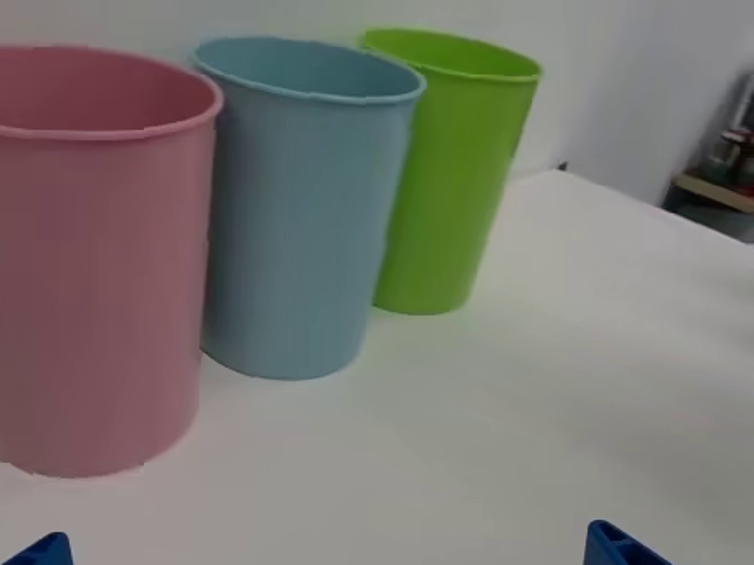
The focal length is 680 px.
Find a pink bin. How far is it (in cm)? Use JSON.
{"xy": [70, 231], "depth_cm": 32.8}
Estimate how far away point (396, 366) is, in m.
0.571
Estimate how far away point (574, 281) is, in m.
0.745
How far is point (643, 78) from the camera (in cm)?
106.9
